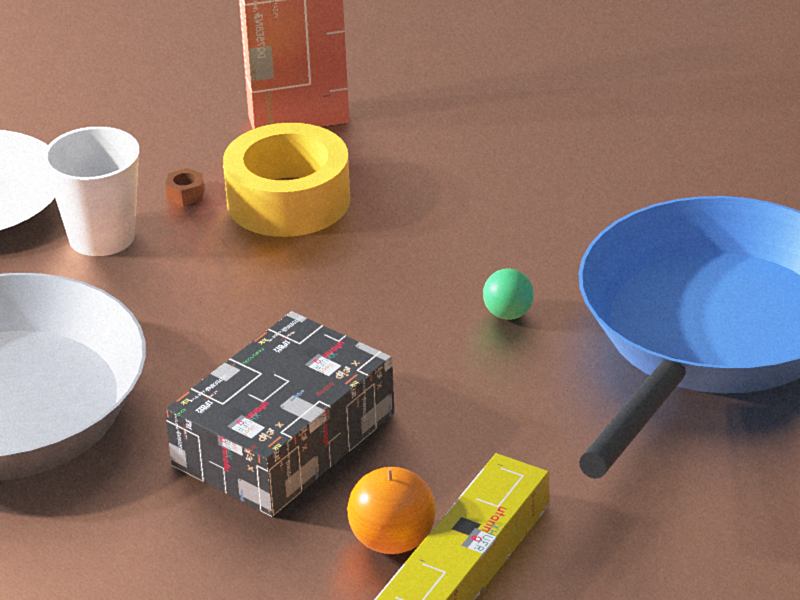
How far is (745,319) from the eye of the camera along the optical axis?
2.087 meters

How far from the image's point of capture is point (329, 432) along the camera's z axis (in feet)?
6.356

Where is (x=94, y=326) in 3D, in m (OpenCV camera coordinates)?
(-0.255, 0.022, 2.082)

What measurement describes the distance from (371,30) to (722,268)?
0.522 metres

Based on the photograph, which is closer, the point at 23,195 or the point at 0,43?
the point at 23,195

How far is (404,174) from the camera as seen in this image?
2.284 meters

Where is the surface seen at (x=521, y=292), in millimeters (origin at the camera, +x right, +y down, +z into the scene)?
(101, -6, 2078)

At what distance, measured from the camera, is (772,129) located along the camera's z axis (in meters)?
2.324

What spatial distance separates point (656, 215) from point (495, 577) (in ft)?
1.433

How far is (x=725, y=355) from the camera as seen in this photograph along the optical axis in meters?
2.049

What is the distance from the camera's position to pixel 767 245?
2.152 metres

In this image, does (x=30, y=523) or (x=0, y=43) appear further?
(x=0, y=43)

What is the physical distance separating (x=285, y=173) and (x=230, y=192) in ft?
0.268

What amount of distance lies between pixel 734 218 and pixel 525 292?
21.1 centimetres

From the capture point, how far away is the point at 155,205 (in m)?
2.257

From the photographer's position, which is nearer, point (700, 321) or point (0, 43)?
point (700, 321)

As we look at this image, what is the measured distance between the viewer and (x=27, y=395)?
2037 millimetres

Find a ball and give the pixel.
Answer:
(508,294)
